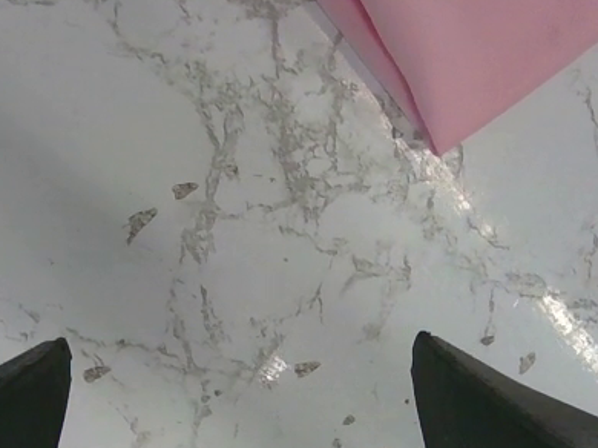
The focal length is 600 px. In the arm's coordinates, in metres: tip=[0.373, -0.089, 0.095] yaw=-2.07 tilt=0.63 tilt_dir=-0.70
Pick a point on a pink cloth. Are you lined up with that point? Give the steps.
Pink cloth: at (462, 5)
Going straight down, the gripper lands at: (208, 267)
Offset right in the picture ≈ 0.084 m
Offset up in the picture ≈ 0.092 m
Picture right, in the arm's axes = (cos(yaw), sin(yaw)) = (cos(-2.07), sin(-2.07)) = (-0.479, -0.878)
Picture up, in the arm's axes = (-sin(yaw), cos(yaw)) = (0.878, -0.479)
Move = offset right × picture right + offset up × picture up = 0.084 × (-0.479, -0.878) + 0.092 × (0.878, -0.479) = (0.041, -0.118) m
Target = tip + move = (0.373, -0.089) + (0.041, -0.118) = (0.414, -0.207) m
Distance to move = √(0.041² + (-0.118)²) = 0.125 m
Lined up (within 0.02 m)? 0.125 ≥ 0.02, so no
